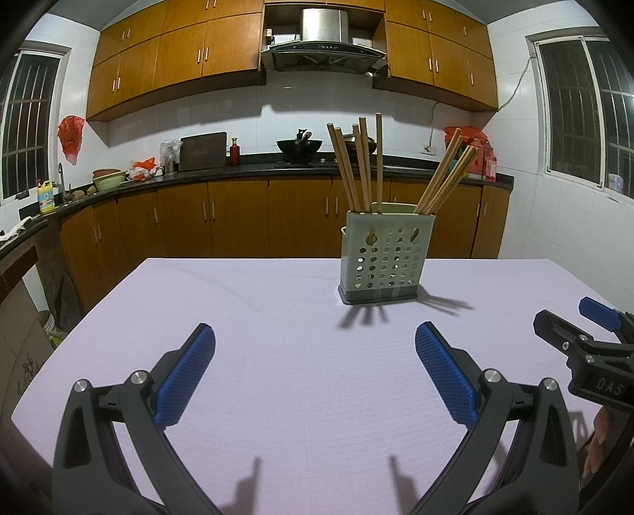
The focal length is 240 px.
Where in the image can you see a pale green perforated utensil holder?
[383,257]

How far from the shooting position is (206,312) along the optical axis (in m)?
0.34

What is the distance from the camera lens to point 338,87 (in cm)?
165.8

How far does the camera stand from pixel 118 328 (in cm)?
27.5

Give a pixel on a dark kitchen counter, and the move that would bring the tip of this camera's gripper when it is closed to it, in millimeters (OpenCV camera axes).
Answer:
(254, 168), offset (-404, -626, 1347)

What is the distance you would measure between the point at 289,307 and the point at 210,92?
2082 millimetres

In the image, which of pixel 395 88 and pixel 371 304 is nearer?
pixel 371 304

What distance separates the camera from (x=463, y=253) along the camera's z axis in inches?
68.07

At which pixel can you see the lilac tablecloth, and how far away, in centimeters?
(277, 349), 28.1 centimeters

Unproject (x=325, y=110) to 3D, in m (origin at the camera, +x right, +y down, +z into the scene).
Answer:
(0.077, -1.214, 1.734)

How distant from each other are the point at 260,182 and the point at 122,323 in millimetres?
1231

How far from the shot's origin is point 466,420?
5.3cm

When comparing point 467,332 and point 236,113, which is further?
point 236,113

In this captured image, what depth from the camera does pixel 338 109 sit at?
1737 millimetres

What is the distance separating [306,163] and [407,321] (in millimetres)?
1421

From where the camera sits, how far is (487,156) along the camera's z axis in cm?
153.4

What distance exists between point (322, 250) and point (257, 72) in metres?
1.37

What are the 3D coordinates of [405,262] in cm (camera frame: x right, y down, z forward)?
(13.7, 0.5, 35.5)

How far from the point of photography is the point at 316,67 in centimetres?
149.8

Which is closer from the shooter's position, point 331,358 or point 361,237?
point 331,358
